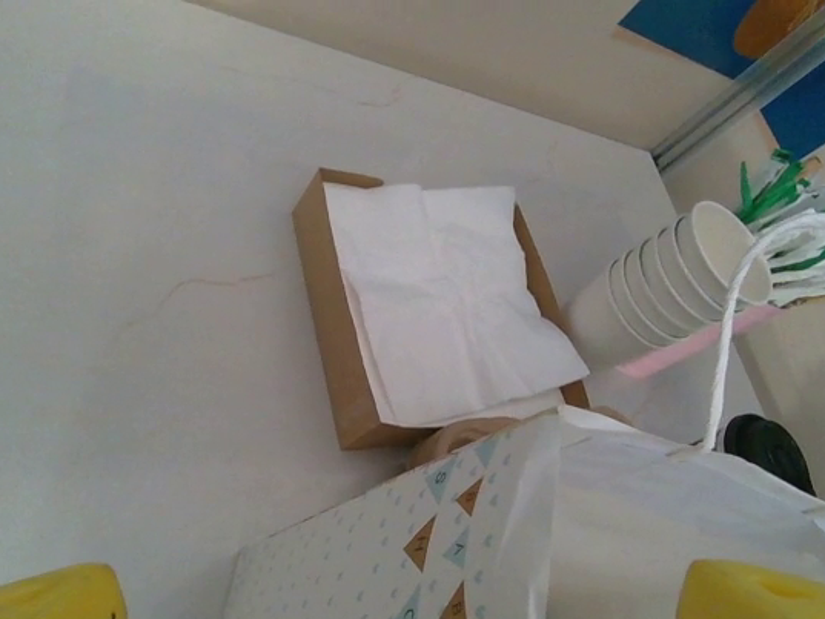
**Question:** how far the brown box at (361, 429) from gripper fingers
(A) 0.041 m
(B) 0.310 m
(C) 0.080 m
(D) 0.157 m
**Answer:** B

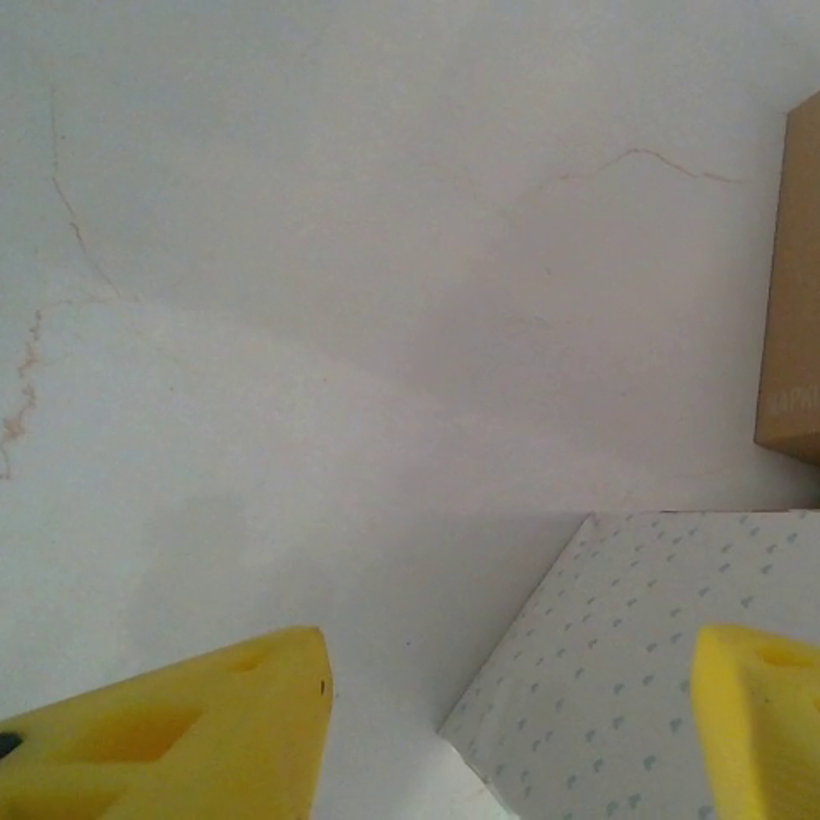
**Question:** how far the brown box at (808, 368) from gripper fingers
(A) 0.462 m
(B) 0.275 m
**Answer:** B

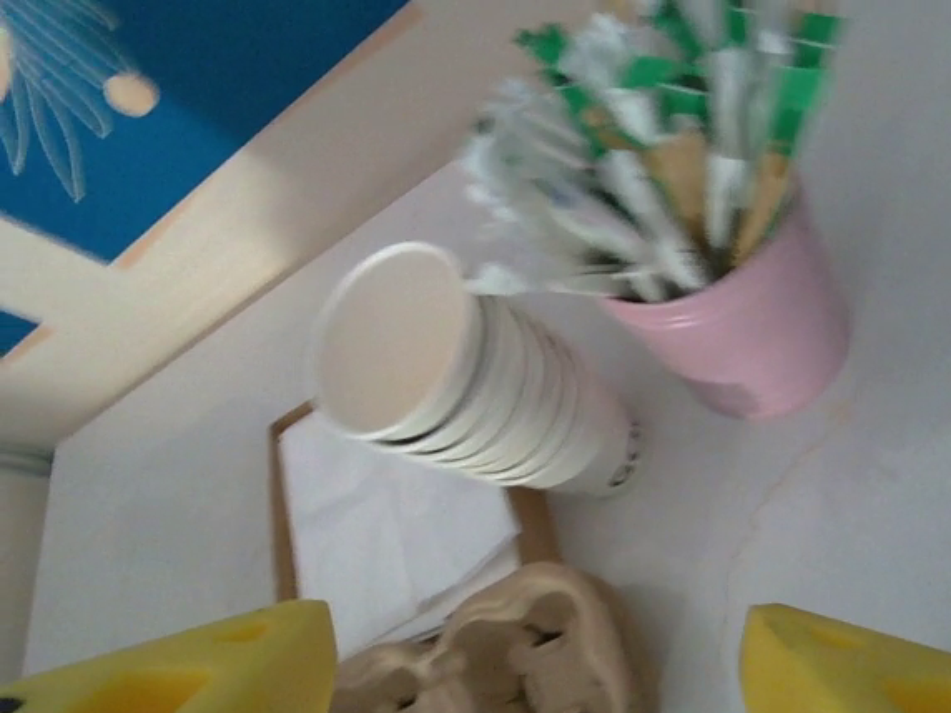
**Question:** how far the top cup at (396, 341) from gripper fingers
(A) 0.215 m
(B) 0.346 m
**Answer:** A

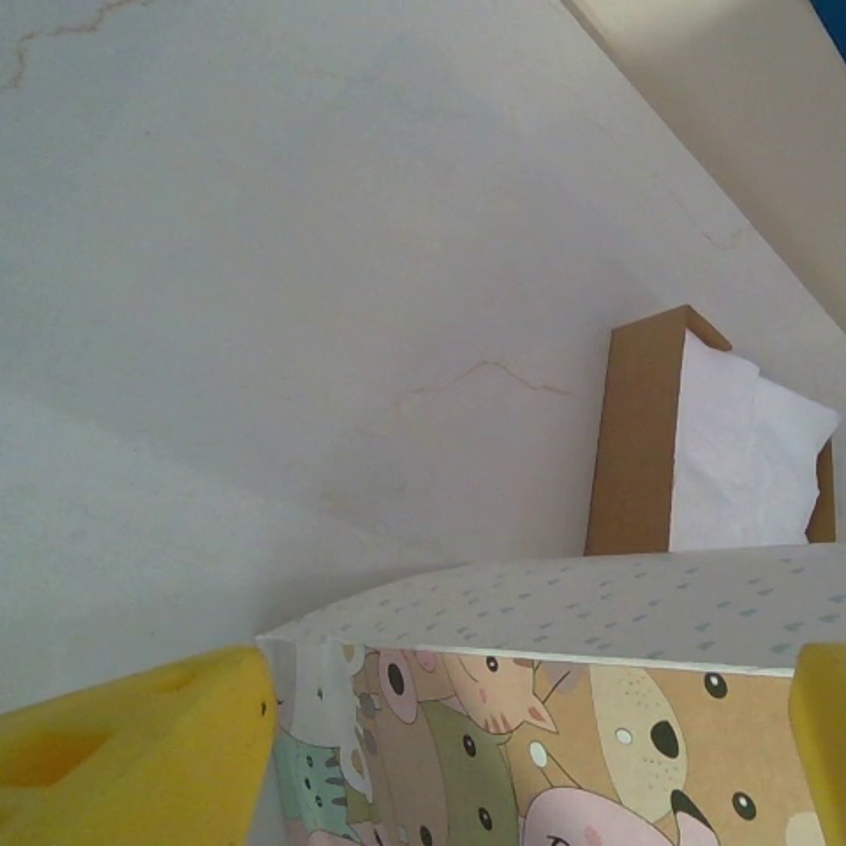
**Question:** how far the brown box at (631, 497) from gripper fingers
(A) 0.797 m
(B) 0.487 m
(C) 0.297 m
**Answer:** C

